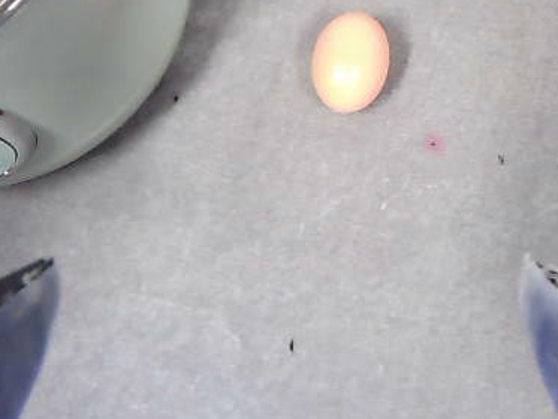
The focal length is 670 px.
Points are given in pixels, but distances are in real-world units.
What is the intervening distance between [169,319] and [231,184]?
0.081 m

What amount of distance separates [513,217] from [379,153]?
79 millimetres

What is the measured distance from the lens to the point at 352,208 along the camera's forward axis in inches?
14.55

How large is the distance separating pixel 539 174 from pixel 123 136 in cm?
24.1

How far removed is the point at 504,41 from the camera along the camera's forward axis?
375mm

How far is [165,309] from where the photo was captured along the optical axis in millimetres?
378

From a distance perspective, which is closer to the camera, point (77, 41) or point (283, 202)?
point (77, 41)

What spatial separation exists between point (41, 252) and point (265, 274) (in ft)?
0.445

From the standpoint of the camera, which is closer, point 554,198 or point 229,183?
point 554,198

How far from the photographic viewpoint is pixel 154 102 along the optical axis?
41.4cm

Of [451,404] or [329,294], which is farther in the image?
[329,294]

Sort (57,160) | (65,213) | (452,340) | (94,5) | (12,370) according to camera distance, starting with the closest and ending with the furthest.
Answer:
(12,370) → (94,5) → (452,340) → (57,160) → (65,213)

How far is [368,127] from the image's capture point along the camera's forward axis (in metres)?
0.380

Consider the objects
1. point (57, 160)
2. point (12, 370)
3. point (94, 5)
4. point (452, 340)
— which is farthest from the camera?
point (57, 160)

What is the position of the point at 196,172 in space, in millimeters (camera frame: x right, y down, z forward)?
(-48, -22, 396)

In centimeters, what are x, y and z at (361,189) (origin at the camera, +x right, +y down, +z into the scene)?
(4.6, -1.1, 37.1)

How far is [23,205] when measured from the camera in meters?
0.414

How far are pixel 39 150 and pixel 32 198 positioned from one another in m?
0.065

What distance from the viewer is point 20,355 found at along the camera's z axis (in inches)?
4.33

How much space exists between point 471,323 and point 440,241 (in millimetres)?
44

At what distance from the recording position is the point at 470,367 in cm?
33.6

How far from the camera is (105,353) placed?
0.379 m

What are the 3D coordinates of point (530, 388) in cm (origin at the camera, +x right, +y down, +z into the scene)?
(12.0, 8.5, 32.7)
